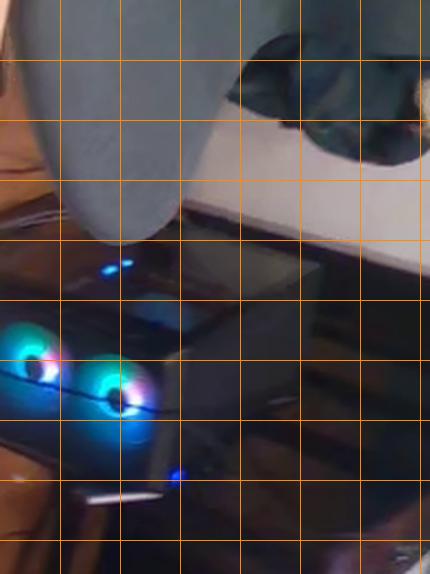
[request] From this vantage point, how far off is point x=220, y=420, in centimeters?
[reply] 178 cm.
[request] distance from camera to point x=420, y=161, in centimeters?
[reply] 202 cm.
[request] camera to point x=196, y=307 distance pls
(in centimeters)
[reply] 175 cm.
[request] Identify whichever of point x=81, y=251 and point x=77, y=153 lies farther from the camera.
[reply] Point x=81, y=251.
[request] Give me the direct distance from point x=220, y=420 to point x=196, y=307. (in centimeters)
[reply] 16 cm.
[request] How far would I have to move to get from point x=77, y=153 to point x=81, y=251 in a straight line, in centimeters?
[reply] 60 cm.
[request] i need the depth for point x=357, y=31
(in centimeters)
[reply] 151 cm.
